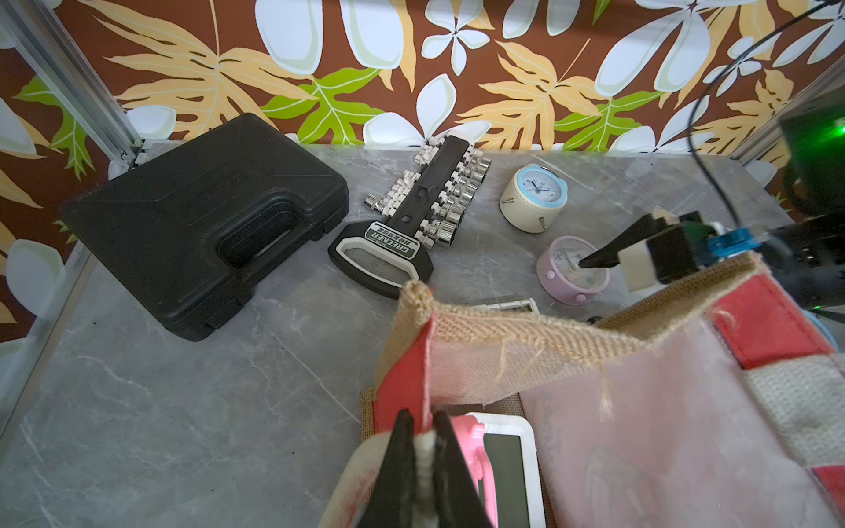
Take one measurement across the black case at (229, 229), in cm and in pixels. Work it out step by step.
Actual size ≈ 18.3 cm
Opposite edges: (163, 154), (268, 273)
Apparent size = sqrt((268 - 163)^2 + (273 - 154)^2) = 159 px
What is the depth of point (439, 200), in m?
0.440
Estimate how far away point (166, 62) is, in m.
0.388
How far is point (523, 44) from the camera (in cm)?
43.0
